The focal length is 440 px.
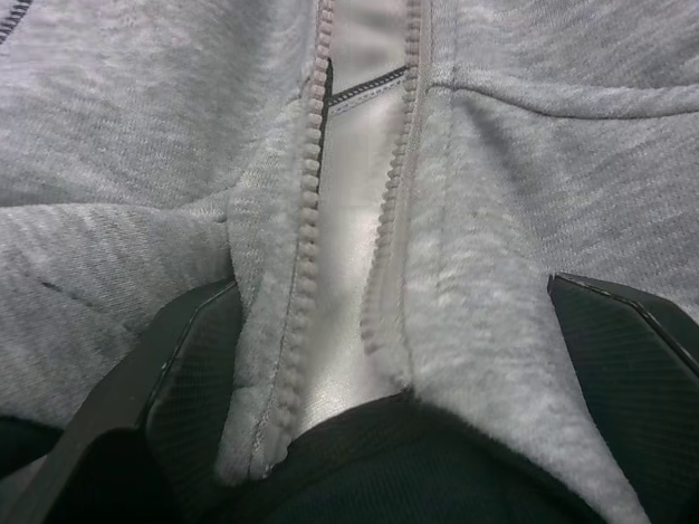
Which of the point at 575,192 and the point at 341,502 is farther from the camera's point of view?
the point at 575,192

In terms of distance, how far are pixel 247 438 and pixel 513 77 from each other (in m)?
0.100

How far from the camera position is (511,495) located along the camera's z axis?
6.2 cm

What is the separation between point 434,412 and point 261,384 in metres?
0.032

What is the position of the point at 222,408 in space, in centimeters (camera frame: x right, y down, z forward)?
(-2.2, 2.6, 7.8)

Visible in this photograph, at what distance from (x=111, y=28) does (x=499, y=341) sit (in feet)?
0.359

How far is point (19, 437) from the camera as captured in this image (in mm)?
62

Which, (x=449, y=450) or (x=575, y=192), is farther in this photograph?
(x=575, y=192)

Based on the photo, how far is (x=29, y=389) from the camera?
0.064m

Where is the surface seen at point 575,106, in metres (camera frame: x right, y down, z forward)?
(0.052, -0.036, 0.101)

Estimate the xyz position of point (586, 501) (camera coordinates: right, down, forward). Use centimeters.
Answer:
(3.3, 3.3, 6.0)

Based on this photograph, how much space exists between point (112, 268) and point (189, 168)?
0.112 ft

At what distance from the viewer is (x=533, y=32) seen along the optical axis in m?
0.112

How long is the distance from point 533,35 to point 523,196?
47mm

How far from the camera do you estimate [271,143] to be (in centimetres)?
10.1

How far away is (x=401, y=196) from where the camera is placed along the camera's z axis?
0.312ft

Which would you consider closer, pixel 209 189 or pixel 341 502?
pixel 341 502

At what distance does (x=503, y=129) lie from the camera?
0.101m

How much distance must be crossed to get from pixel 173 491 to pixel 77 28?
0.338ft

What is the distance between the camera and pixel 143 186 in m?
0.092

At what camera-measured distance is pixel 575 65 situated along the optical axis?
0.105 metres
